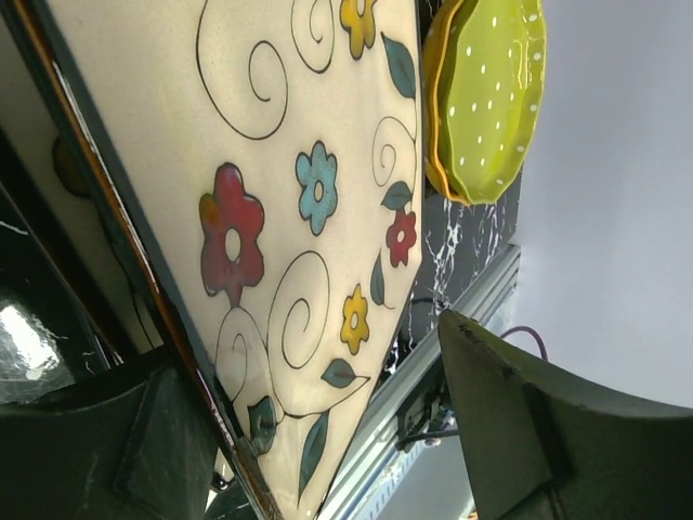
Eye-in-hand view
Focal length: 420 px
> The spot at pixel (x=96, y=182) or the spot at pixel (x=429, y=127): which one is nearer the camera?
The spot at pixel (x=96, y=182).
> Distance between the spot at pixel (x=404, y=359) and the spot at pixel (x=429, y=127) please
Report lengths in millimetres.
231 millimetres.
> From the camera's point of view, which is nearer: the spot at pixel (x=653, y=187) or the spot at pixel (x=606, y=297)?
The spot at pixel (x=653, y=187).
